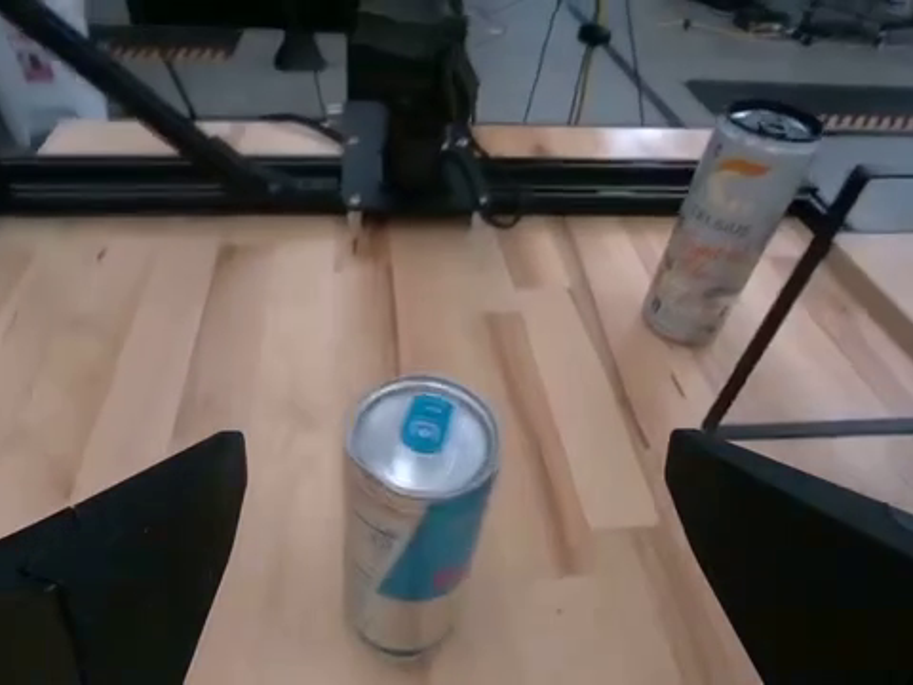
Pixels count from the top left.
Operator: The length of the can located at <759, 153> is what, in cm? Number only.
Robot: 15.9
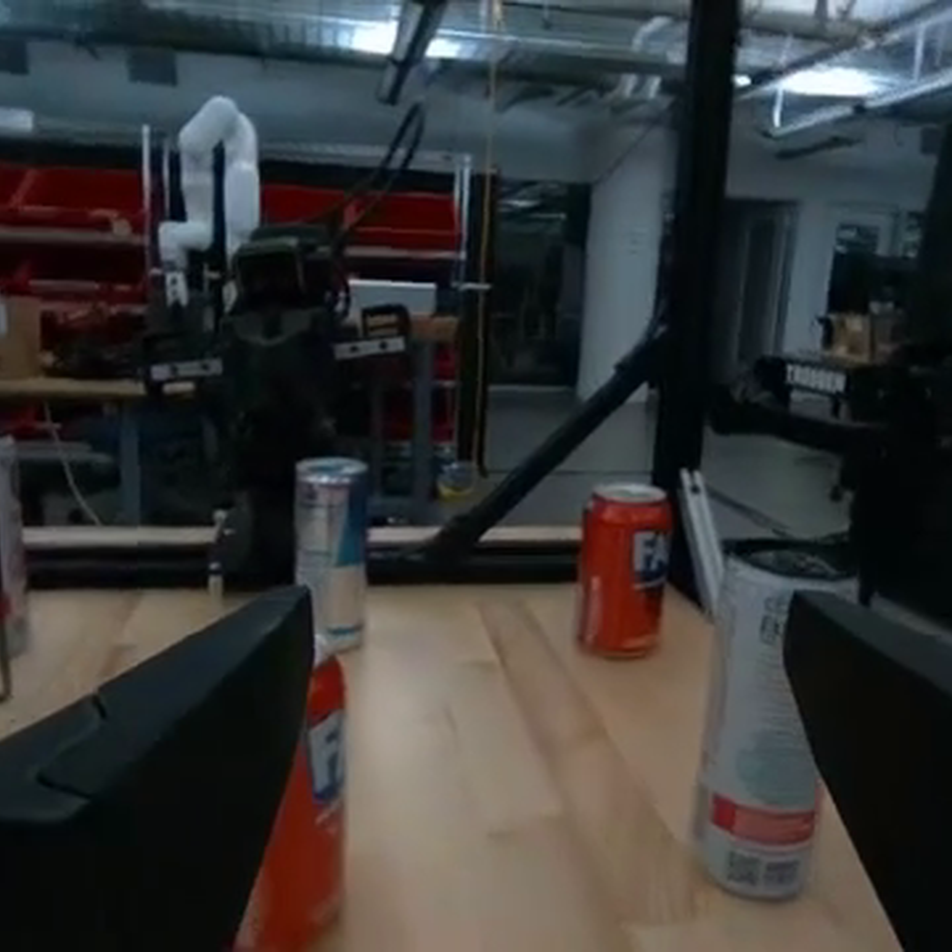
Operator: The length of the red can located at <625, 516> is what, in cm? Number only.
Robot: 12.8
